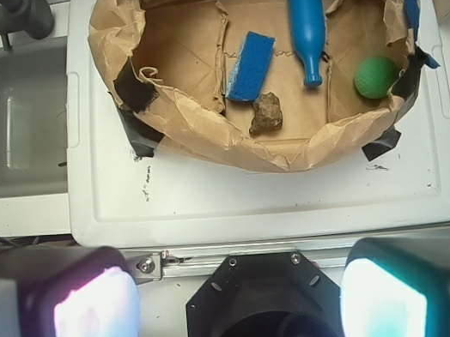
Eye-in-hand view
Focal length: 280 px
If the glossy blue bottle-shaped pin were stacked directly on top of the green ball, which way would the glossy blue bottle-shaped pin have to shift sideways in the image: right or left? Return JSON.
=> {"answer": "right"}
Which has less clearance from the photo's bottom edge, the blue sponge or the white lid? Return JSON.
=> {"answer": "the white lid"}
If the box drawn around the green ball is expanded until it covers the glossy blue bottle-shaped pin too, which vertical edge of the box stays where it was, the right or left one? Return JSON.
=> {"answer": "right"}
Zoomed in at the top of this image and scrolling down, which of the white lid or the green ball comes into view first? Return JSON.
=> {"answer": "the green ball"}
